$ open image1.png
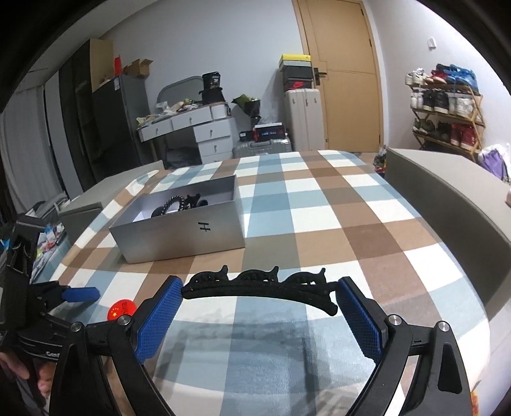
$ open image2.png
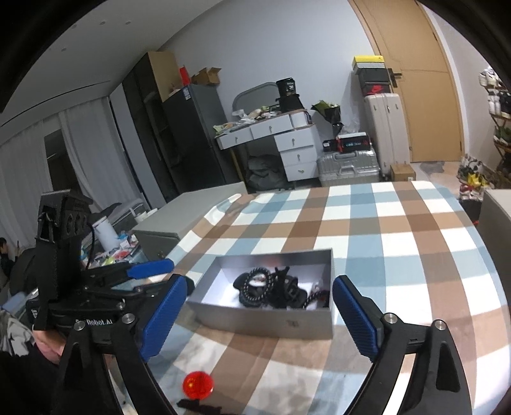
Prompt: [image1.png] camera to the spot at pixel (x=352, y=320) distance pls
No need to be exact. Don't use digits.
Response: eight centimetres

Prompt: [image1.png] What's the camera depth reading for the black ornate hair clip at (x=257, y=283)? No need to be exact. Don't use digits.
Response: eleven centimetres

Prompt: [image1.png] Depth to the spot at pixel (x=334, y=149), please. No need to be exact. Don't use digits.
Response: two hundred eleven centimetres

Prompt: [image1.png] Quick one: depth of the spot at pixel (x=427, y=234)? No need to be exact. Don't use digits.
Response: twenty centimetres

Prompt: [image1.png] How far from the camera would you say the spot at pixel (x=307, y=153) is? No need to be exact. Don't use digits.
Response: fifty-nine centimetres

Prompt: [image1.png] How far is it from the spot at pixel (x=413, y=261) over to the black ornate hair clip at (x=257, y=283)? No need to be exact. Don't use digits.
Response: nineteen centimetres

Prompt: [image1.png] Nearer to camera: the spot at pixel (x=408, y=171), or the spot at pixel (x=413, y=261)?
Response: the spot at pixel (x=413, y=261)

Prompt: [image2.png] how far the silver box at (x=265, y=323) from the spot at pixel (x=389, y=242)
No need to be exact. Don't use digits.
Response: twenty-five centimetres

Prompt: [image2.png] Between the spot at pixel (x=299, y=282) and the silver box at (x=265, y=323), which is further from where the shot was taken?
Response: the spot at pixel (x=299, y=282)

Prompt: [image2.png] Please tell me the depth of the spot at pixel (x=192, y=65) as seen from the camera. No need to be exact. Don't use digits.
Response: one hundred ninety centimetres

